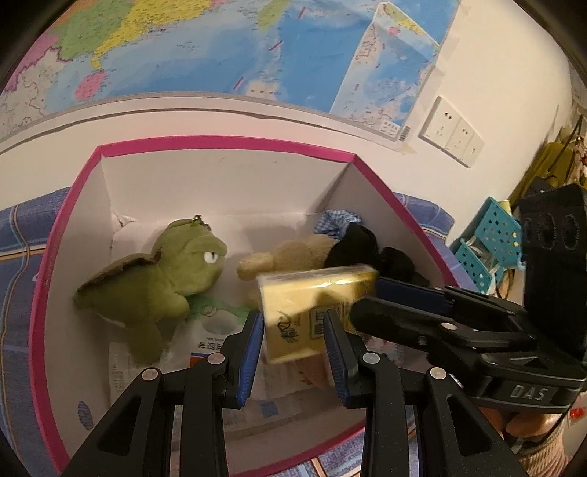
Of the tan plush at x=297, y=252 and the green plush turtle at x=154, y=286, which has the smaller depth?
A. the green plush turtle
B. the tan plush
A.
Please report the distance between the lens and the surface at x=193, y=147.
A. 7cm
B. 18cm
C. 5cm
D. 11cm
B.
is the open pink-rimmed box at x=219, y=141 more distant from the lens than the surface at x=405, y=181
A. No
B. Yes
A.
What depth would a depth sensor at the camera report for the surface at x=131, y=272?
A. 23cm
B. 12cm
B.
I want to know how far the open pink-rimmed box at x=219, y=141 is from the tan plush at x=297, y=252.
A. 7cm
B. 53cm
C. 13cm
D. 26cm
C.
